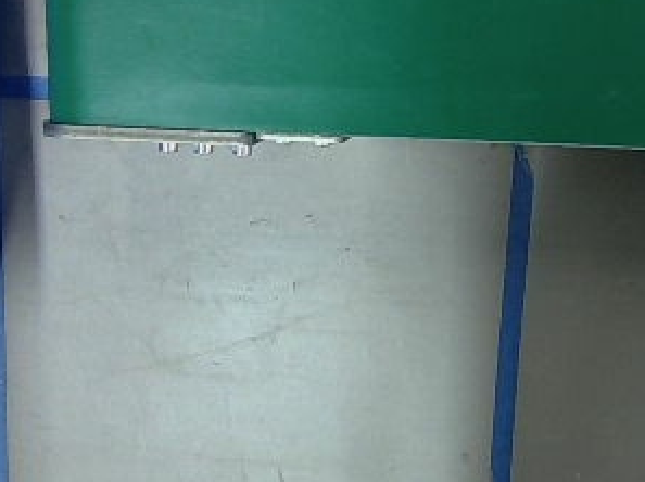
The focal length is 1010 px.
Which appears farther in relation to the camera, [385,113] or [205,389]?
[205,389]

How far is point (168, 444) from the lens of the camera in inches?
19.45

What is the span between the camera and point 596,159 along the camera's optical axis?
44.3cm

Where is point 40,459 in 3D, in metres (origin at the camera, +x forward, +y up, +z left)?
(0.503, -0.104, 0.133)

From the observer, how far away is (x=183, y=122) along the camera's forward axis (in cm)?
39.0

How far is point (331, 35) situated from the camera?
1.238 feet

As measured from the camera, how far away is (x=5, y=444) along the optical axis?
19.84 inches

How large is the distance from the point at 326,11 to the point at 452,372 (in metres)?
0.18

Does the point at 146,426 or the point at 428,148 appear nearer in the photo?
the point at 428,148

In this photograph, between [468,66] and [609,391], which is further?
[609,391]

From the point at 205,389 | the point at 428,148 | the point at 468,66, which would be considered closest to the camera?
the point at 468,66

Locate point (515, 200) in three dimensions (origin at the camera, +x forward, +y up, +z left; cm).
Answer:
(45.1, 1.8, -8.7)

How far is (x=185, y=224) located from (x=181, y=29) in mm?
114

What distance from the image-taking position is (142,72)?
0.39 m

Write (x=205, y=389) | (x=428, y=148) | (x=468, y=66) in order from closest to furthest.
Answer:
(x=468, y=66) < (x=428, y=148) < (x=205, y=389)

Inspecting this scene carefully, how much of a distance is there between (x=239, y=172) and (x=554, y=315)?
6.23 inches

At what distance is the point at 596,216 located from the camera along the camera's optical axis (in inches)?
17.60

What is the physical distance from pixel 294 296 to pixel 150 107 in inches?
4.82

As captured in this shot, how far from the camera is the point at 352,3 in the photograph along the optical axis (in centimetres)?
37.4

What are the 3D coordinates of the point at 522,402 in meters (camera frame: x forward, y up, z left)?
(0.468, -0.077, -0.094)

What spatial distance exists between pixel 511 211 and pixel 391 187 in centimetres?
5.5

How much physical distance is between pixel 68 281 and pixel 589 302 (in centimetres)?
24.1

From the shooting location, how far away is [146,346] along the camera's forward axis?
48.6 centimetres
